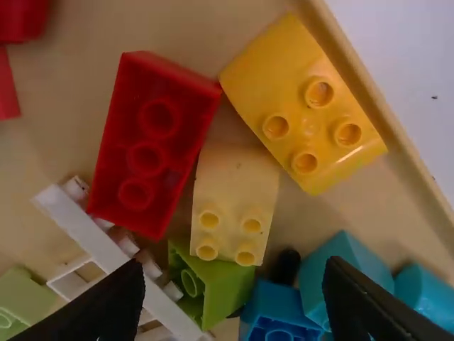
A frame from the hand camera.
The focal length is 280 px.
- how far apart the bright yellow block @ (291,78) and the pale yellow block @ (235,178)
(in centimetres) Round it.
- 4 cm.
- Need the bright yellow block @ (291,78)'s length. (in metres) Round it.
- 0.06 m.
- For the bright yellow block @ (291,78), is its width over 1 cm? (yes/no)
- Yes.
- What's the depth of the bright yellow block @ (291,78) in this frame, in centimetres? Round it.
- 9 cm.
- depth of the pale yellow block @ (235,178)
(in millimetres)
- 108 mm.
